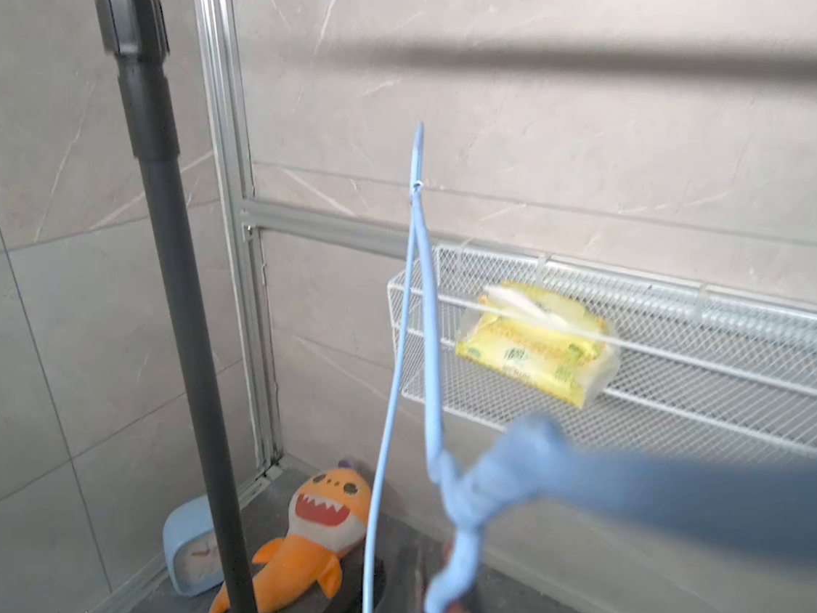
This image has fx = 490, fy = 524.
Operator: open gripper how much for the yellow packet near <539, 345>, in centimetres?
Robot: 8.9 centimetres.
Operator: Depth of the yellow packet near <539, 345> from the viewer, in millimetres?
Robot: 424 millimetres.
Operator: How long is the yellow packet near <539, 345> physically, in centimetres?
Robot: 12.8 centimetres.
